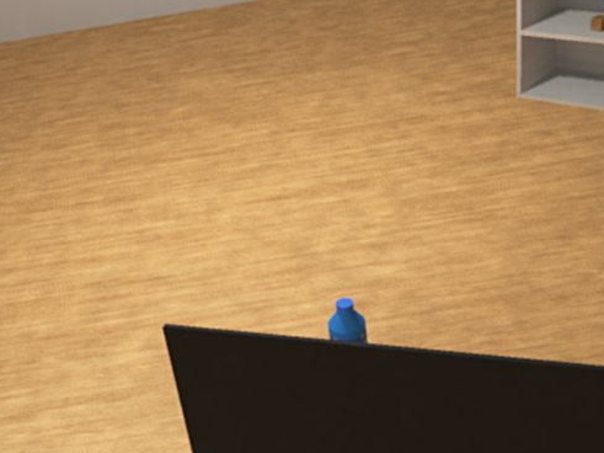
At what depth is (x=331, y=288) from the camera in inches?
75.52

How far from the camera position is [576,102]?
2544mm

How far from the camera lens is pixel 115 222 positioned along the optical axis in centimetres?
229.1

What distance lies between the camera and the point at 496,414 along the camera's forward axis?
936mm

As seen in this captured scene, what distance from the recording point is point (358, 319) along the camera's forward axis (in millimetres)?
1625
